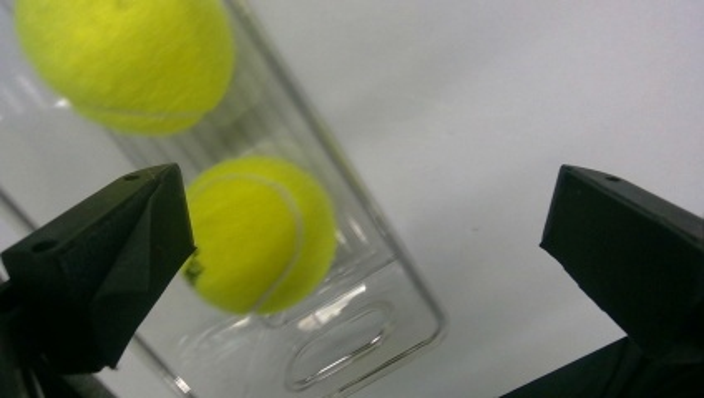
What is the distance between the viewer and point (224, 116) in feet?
0.582

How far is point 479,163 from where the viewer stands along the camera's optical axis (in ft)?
0.620

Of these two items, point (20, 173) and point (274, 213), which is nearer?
point (274, 213)

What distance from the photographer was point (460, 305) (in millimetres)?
209

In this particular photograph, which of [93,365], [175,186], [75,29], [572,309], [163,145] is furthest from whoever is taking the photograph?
[572,309]

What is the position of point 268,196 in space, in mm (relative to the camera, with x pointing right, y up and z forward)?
(-31, 1, 137)

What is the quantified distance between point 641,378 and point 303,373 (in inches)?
11.43

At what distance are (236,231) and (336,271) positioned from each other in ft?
0.255

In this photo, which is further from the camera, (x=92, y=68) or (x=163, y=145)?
(x=163, y=145)

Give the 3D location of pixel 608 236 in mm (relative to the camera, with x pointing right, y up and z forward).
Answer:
(54, -8, 74)

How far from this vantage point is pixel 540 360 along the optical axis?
8.69 inches

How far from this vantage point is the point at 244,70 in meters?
0.172

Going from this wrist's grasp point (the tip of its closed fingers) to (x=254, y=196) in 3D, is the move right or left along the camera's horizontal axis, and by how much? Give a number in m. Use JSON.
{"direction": "left", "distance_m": 0.047}

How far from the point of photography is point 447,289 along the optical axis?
20.6 centimetres

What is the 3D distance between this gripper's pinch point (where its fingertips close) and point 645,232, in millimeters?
64

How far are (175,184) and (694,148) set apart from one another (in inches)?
9.88

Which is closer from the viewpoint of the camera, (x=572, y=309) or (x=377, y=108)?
(x=377, y=108)

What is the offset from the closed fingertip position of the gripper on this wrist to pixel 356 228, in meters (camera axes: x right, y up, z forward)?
(-0.008, -0.009, 0.082)

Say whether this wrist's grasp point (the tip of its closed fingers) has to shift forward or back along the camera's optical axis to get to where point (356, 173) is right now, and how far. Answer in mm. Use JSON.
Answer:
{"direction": "forward", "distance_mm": 75}

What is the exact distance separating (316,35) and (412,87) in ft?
0.173

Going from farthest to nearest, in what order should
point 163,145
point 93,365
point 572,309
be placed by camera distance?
1. point 572,309
2. point 163,145
3. point 93,365

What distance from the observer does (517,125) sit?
0.606ft

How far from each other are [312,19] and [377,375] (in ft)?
0.664

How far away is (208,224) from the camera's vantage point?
13.6 cm

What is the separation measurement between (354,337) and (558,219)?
153 millimetres

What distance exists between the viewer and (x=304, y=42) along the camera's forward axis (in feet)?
0.562

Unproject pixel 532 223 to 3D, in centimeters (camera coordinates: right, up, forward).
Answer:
(10.1, -1.4, 19.8)
